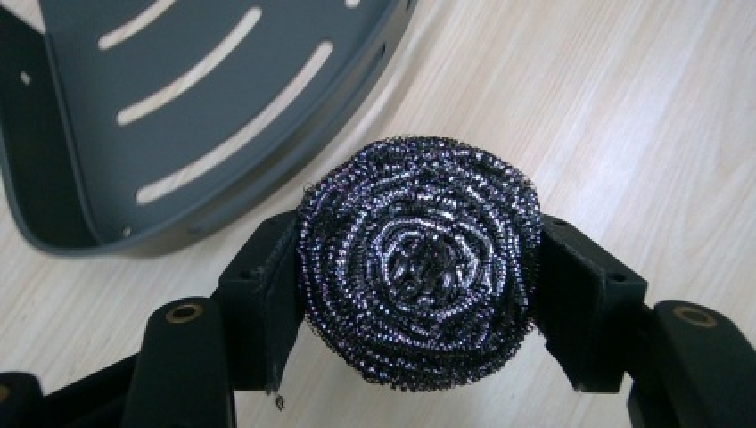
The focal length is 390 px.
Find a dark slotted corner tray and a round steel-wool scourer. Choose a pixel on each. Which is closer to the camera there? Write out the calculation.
Dark slotted corner tray: pixel (82, 159), depth ≈ 18.3 cm
Round steel-wool scourer: pixel (421, 216), depth ≈ 8.3 cm
Compare the depths: 8.3 < 18.3
Closer: round steel-wool scourer
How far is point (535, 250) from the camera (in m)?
0.086
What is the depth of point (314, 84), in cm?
18.7
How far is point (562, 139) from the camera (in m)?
0.184
